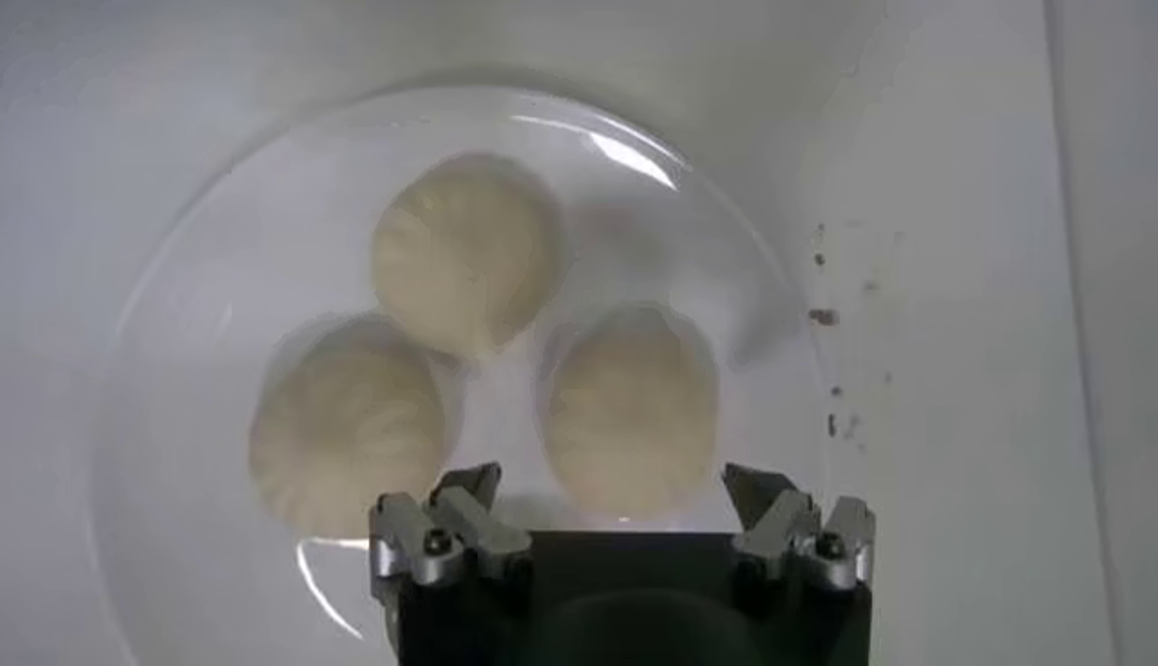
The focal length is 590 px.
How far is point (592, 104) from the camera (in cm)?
29.4
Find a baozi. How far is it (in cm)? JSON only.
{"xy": [630, 408], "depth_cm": 26.0}
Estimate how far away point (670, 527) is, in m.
0.27
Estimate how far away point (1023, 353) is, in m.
0.32
